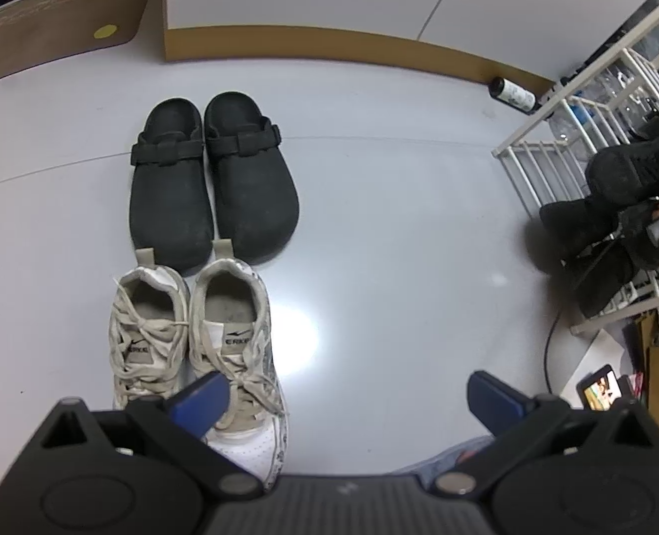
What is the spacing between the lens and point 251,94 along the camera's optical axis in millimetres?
606

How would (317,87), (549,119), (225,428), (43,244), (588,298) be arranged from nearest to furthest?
(225,428) < (43,244) < (588,298) < (317,87) < (549,119)

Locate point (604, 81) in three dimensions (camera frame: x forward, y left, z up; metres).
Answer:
(0.642, -0.672, 0.479)

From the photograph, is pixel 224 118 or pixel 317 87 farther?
pixel 317 87

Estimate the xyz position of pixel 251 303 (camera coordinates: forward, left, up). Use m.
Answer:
(0.412, 0.089, -0.040)

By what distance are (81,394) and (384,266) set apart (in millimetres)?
477

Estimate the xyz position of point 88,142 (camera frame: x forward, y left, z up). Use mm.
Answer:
(503, 409, 216)

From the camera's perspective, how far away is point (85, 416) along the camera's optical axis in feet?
0.248

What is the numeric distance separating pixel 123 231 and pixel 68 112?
0.301m

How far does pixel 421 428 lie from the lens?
19.14 inches

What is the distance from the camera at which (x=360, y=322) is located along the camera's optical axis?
0.517 meters

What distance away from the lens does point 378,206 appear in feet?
1.931

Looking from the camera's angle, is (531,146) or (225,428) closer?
(225,428)

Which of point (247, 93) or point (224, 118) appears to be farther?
point (247, 93)

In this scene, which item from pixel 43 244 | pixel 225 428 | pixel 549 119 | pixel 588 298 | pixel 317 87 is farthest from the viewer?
pixel 549 119

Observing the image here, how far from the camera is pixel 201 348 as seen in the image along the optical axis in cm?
35.2

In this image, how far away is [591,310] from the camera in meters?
0.537

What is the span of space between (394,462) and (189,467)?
1.559 feet

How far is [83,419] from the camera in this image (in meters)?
0.074

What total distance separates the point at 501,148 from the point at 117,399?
788 mm

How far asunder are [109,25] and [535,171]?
1.034 meters

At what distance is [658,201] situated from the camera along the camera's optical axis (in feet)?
1.265

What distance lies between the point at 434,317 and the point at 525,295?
209 millimetres
